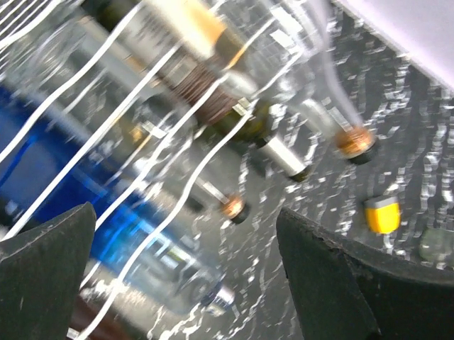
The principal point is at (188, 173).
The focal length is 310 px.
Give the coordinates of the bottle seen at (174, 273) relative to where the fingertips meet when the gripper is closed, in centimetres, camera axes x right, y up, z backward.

[-1.1, -7.7, -14.0]

